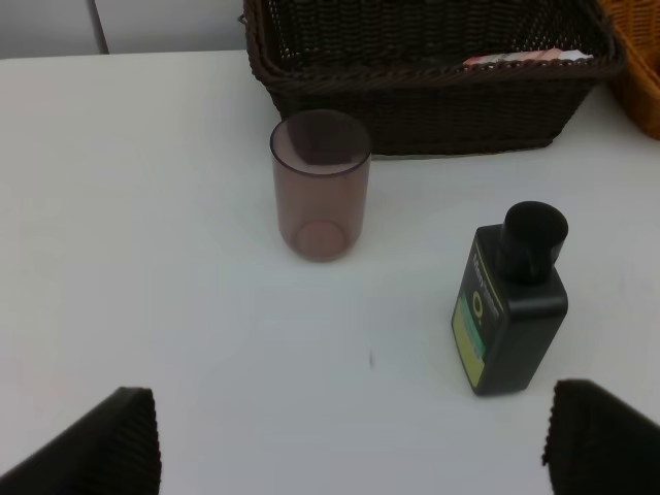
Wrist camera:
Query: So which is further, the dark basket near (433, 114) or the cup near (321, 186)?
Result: the dark basket
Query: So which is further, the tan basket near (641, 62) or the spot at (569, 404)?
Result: the tan basket near (641, 62)
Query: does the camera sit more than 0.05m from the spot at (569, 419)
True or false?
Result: true
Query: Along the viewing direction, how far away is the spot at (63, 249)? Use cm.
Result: ~47.2cm
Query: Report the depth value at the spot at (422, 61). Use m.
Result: ~0.626m
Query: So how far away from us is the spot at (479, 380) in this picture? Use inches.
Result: ~15.4in
